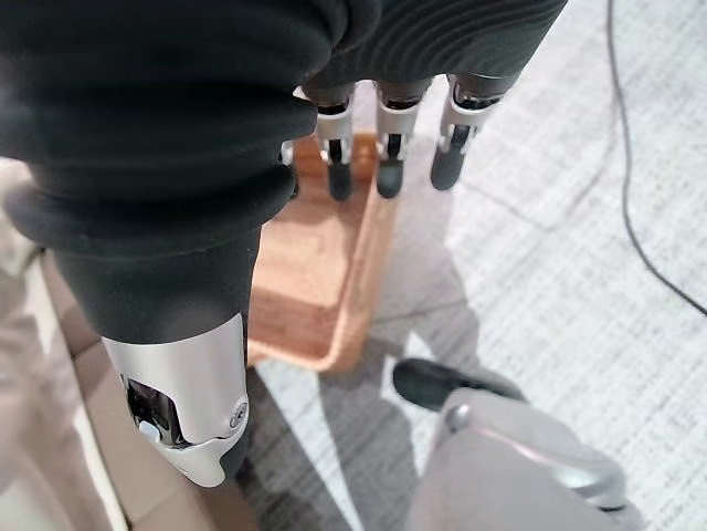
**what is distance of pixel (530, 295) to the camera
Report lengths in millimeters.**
551mm, roughly.

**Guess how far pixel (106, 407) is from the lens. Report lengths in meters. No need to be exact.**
The camera is 0.41m from pixel (106, 407).

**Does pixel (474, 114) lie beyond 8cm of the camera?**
Yes.

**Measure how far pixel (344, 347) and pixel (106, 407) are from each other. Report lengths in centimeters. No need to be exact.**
They're about 29cm apart.

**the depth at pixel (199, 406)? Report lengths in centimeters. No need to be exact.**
The depth is 8cm.

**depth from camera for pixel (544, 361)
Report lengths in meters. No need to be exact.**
Maybe 0.52m.

